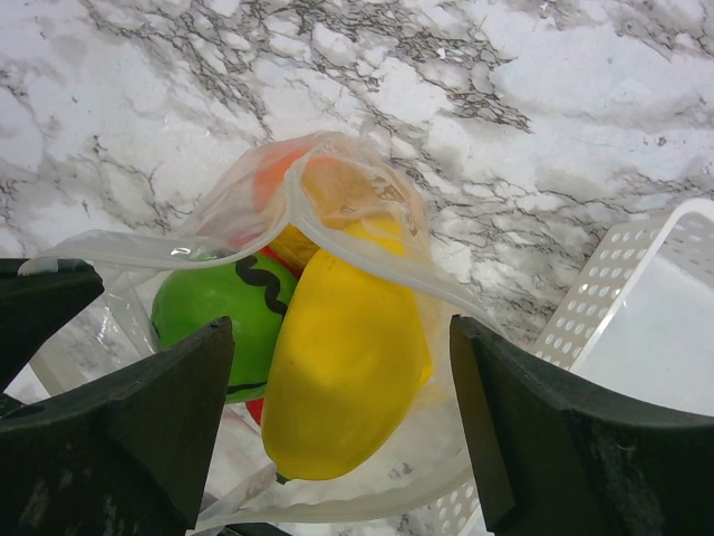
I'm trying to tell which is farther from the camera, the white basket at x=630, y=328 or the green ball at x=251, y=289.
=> the white basket
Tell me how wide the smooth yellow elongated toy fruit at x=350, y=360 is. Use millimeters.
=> about 57 millimeters
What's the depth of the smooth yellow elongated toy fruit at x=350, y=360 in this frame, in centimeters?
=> about 16.7 centimeters
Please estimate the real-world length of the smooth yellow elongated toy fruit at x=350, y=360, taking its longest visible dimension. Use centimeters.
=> about 8.7 centimeters
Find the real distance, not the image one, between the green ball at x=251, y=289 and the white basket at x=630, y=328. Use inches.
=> about 11.9 inches
